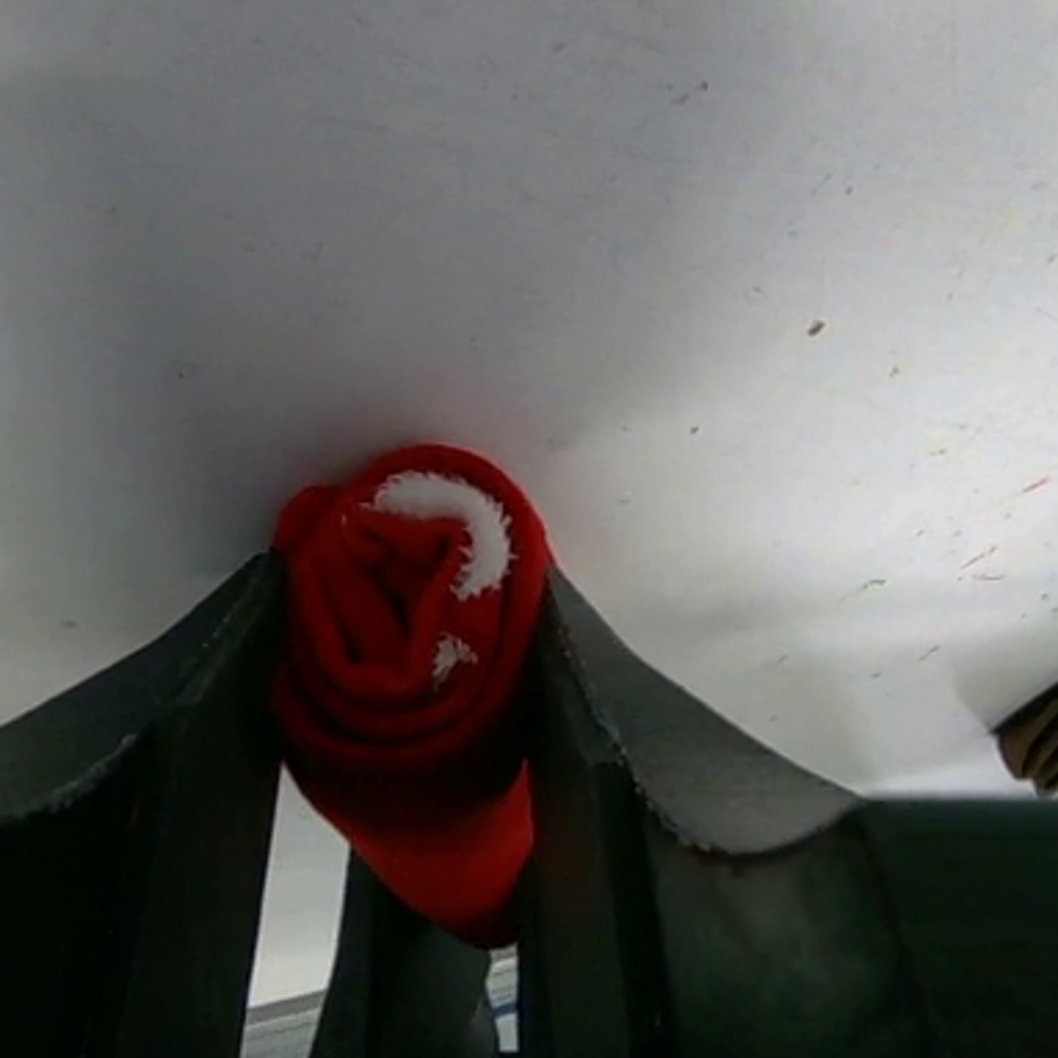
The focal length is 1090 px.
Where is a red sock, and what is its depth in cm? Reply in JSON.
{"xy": [404, 645], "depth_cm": 13.0}
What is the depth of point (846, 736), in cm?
32.4
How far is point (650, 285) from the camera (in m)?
0.133
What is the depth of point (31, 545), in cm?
13.1
